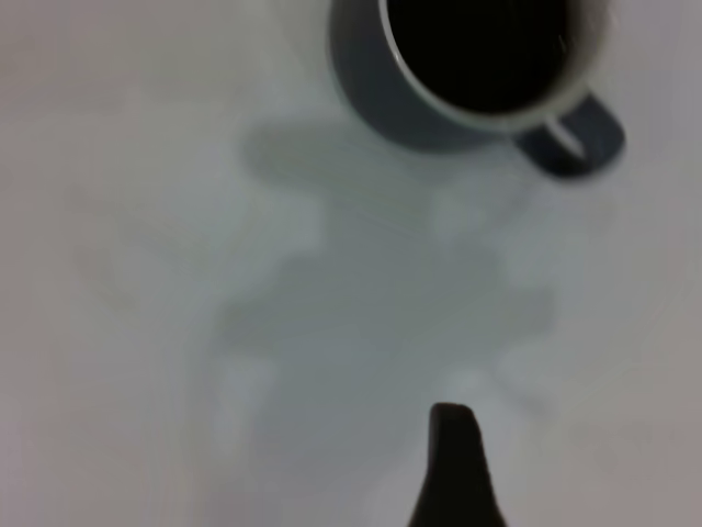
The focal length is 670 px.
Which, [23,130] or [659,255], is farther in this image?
[659,255]

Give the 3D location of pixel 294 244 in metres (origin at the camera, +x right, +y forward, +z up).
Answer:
(-0.024, 0.319, 0.012)

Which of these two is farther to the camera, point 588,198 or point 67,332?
point 588,198

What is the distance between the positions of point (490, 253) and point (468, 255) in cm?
1.2

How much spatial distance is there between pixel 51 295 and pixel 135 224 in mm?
48

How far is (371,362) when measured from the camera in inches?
13.12

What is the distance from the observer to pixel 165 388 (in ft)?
1.03

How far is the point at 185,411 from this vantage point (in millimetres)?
317

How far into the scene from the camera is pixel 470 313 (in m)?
0.34

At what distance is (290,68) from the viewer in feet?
1.02

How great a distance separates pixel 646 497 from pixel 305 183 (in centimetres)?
25.8

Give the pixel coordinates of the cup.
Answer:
(394,100)

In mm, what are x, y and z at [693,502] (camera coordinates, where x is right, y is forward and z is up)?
(199, 383, -133)

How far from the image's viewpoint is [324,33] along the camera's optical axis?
0.31 m

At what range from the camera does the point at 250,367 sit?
0.32m

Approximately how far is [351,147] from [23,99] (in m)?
0.14

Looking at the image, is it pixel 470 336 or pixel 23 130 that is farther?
pixel 470 336

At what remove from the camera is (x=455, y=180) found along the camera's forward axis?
1.088 feet
